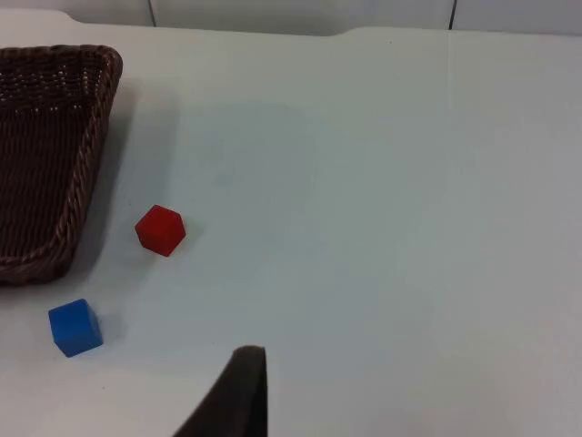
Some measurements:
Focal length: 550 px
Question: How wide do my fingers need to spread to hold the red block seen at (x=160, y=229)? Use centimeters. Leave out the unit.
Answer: 3.8

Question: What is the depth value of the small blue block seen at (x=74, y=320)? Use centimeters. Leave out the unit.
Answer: 42.0

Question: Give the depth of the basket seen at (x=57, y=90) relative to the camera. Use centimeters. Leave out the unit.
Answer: 60.9

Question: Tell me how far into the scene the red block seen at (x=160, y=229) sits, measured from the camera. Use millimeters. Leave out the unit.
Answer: 479

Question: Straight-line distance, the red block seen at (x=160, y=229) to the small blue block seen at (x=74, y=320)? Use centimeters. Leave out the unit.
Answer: 10.4

